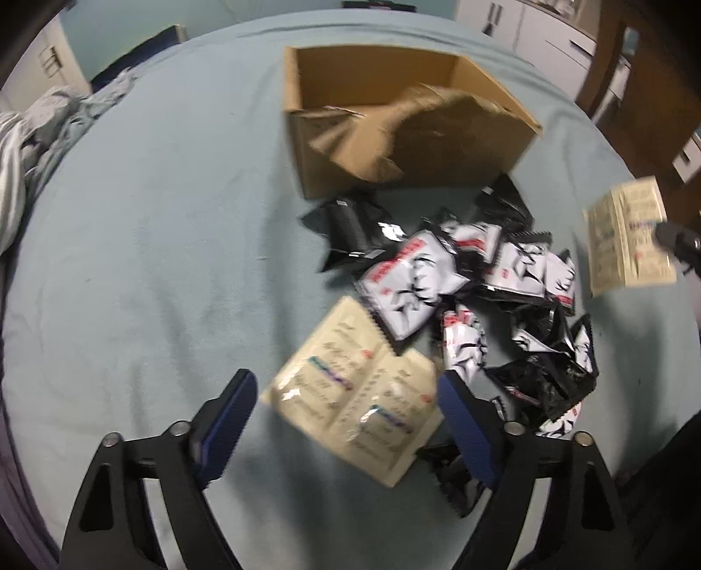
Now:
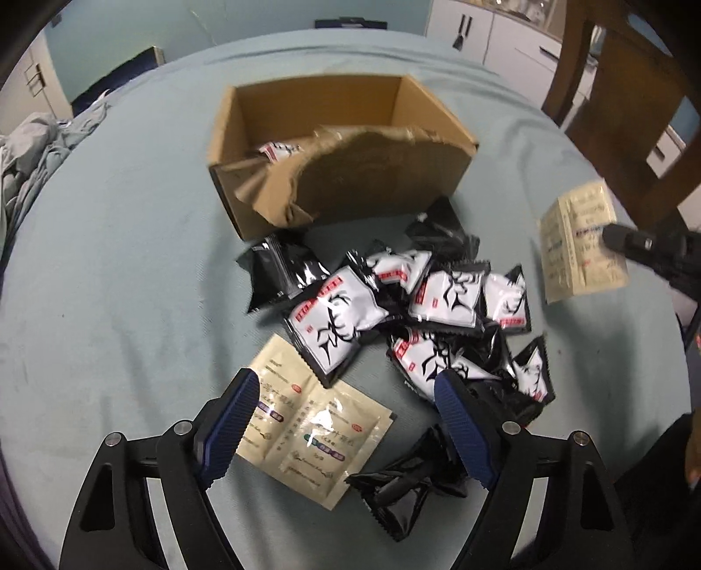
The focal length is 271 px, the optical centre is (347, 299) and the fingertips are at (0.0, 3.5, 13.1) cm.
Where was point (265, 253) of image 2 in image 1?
[339, 210]
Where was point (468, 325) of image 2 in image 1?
[538, 295]
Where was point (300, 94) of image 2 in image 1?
[359, 61]
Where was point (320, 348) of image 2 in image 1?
[396, 312]
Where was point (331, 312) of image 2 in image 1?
[414, 273]
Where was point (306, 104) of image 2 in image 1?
[364, 72]
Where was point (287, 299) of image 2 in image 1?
[363, 259]
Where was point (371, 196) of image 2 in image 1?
[442, 164]
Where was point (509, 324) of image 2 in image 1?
[562, 302]
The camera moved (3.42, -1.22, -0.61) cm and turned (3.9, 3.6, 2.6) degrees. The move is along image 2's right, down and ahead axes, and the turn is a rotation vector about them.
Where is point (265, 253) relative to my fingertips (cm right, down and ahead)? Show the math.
In image 1: (339, 210)
Lens distortion: small
With the camera's turn undone = (339, 210) rotated by (-3.9, -3.6, -2.6) degrees = (319, 231)
Parallax in x = 319 - 265 = 54 px
Pixels from centre = 319 - 347 = -28 px
Depth = (focal length · move right - pixels from centre · move ahead) / parallax = (271 · 3.42 - (-28) · (-0.61)) / 54 = (926.82 - 17.08) / 54 = 909.74 / 54 = 16.8 cm
Right of the camera ≈ -5.3 cm
Down from the camera ≈ -2.9 cm
From the fingertips = (right, down, depth) - fingertips = (-5.3, -2.9, 16.8) - (0.0, 3.5, 13.1) = (-5.3, -6.4, 3.7) cm
If I closed now, would that point be between the fingertips? no
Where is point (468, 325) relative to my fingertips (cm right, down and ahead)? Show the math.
In image 1: (538, 295)
Lens distortion: too large to triangulate
Depth by eye ≈ 14.3 cm
Right of the camera ≈ 6.9 cm
Down from the camera ≈ 1.5 cm
From the fingertips = (right, down, depth) - fingertips = (6.9, 1.5, 14.3) - (0.0, 3.5, 13.1) = (6.9, -2.0, 1.2) cm
If I closed now, would that point be between the fingertips? no
